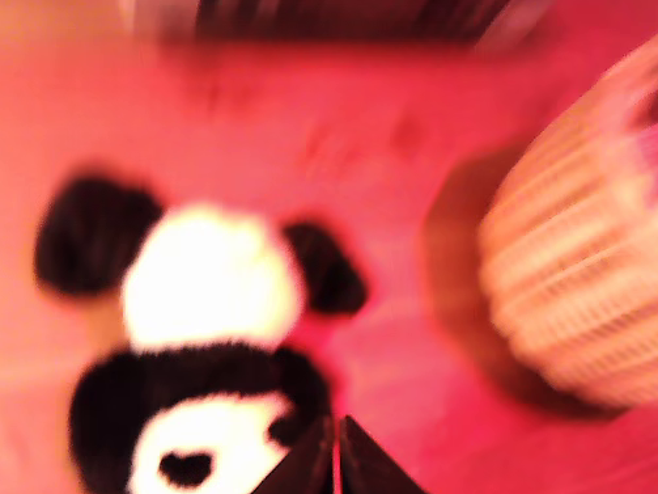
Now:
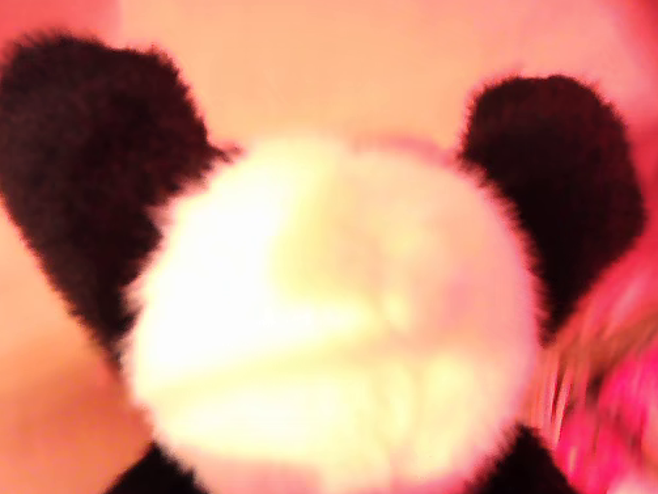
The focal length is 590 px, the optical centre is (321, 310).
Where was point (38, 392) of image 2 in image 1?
[86, 41]
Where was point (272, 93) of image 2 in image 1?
out of view
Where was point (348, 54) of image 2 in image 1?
out of view
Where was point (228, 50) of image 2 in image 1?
out of view
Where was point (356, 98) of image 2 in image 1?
out of view
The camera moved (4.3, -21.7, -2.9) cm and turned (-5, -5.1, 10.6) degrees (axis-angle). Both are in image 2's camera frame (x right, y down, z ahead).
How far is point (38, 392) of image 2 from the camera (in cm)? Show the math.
Same point in image 1: (86, 41)
Lens distortion: small
With the camera's turn undone = (86, 41) rotated by (5, 5.1, -10.6) degrees = (87, 31)
Disparity in y = 31 − 392 = -361 px
Pixels from centre = 31 − 310 = -279 px
Depth = (focal length × move down − pixels from centre × move ahead) / disparity = (590 × (-21.7) − (-279) × (-2.9)) / (-361) = (-12803 − 809.1) / (-361) = -13612.1 / (-361) = 37.7 cm
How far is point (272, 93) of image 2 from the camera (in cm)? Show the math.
Same point in image 1: out of view, so can't triangulate
Depth by eye ≈ 36.4 cm
